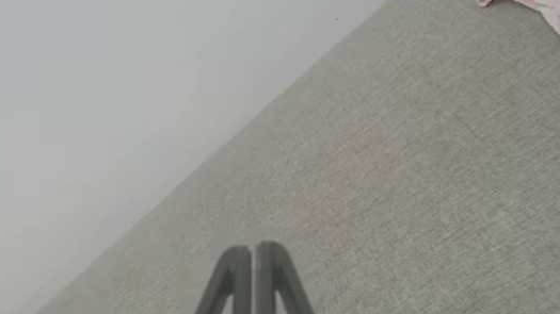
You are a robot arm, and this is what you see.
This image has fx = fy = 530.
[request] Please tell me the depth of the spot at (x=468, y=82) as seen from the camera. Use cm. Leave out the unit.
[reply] 27.0
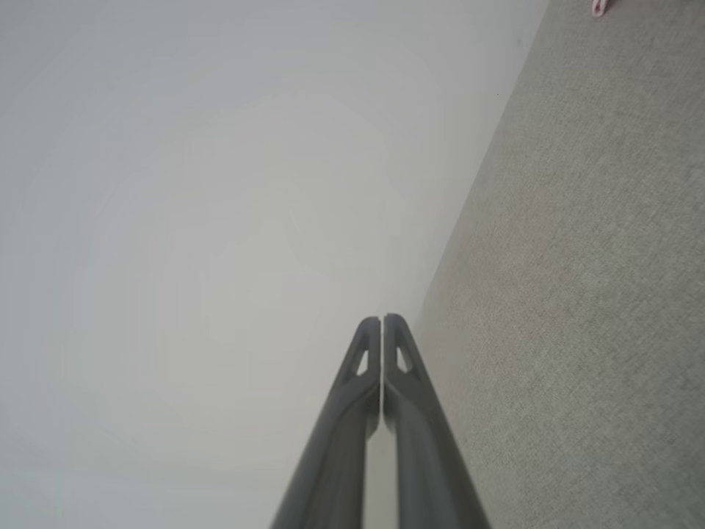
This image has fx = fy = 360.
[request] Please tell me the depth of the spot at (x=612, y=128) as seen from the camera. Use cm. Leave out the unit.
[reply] 18.8
